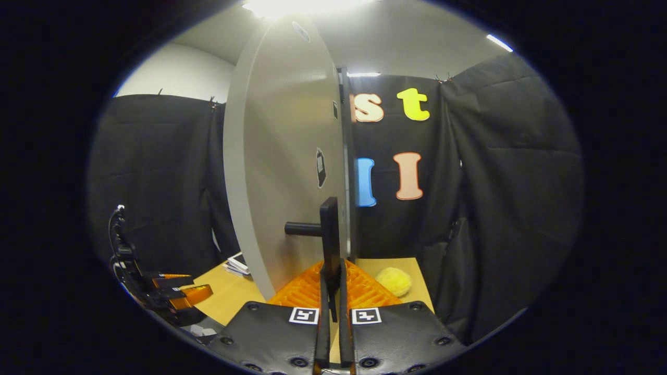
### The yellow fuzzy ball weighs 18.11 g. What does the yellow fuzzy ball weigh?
18.11 g

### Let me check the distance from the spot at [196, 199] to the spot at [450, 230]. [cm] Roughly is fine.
About 159 cm

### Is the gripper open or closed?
closed or nearly closed

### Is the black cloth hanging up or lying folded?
hanging up

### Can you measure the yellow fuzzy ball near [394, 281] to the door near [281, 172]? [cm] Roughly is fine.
About 68 cm

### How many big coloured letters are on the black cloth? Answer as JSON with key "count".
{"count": 4}

